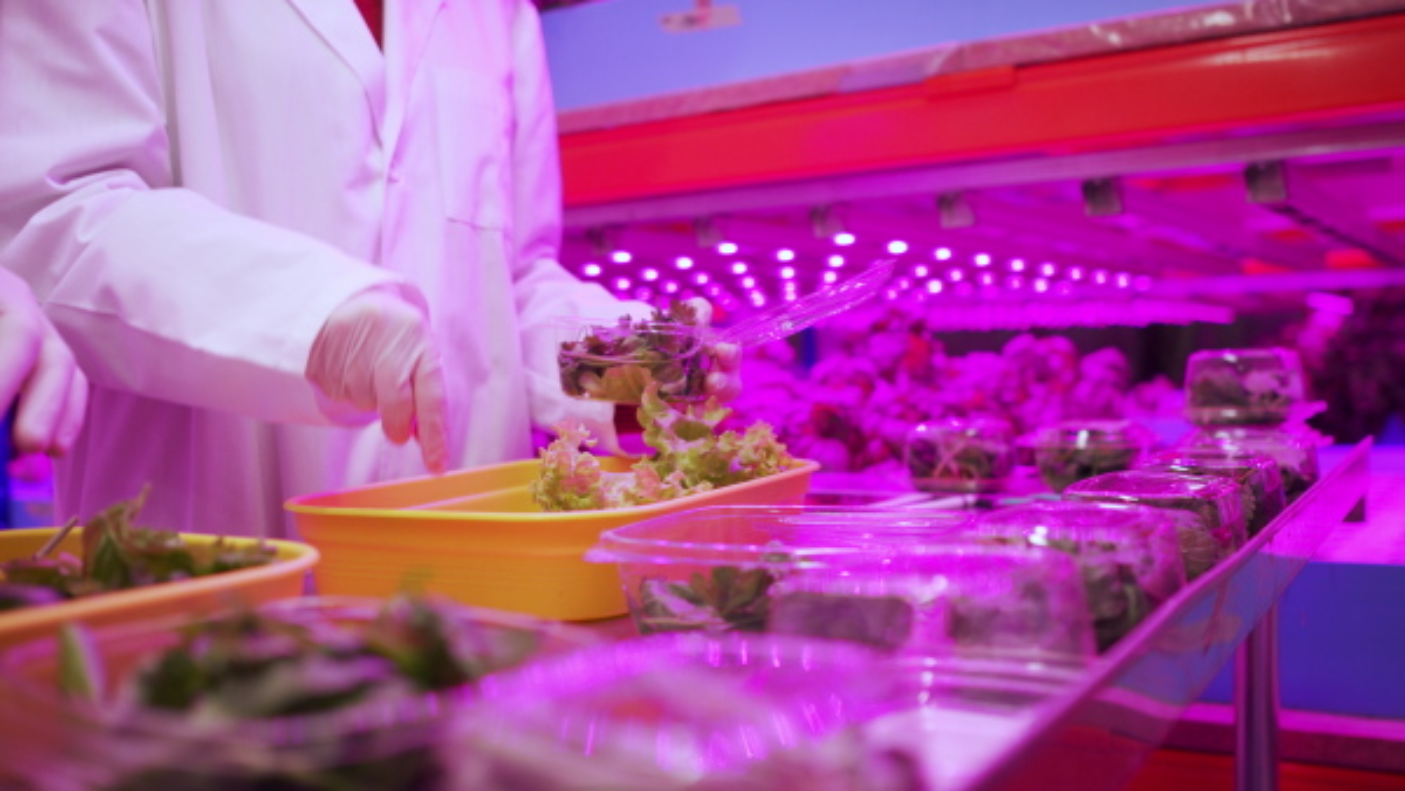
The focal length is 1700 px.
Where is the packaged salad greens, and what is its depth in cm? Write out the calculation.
Position in the image: (1101, 555)
Opposite edges: (991, 511), (1179, 588)
Size in the image = sqrt((1179 - 991)^2 + (588 - 511)^2) = 203 px
True size ≈ 11.7 cm
Depth = focal length * true size / size in the image = 1700 * 11.7 / 203 = 98.0 cm
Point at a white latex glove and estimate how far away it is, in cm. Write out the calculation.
Position in the image: (382, 370)
Opposite edges: (340, 305), (446, 466)
Size in the image = sqrt((446 - 340)^2 + (466 - 305)^2) = 193 px
True size ≈ 14.5 cm
Depth = focal length * true size / size in the image = 1700 * 14.5 / 193 = 127.7 cm
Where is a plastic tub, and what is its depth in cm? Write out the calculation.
Position in the image: (490, 537)
Opposite edges: (307, 541), (804, 494)
Size in the image = sqrt((804 - 307)^2 + (541 - 494)^2) = 499 px
True size ≈ 32.8 cm
Depth = focal length * true size / size in the image = 1700 * 32.8 / 499 = 111.7 cm
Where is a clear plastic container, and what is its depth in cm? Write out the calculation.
Position in the image: (750, 558)
Opposite edges: (586, 558), (970, 516)
Size in the image = sqrt((970 - 586)^2 + (558 - 516)^2) = 386 px
True size ≈ 22.4 cm
Depth = focal length * true size / size in the image = 1700 * 22.4 / 386 = 98.7 cm
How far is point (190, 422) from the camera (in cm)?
157.0
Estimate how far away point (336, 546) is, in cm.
116.3
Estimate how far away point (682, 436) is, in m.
1.393
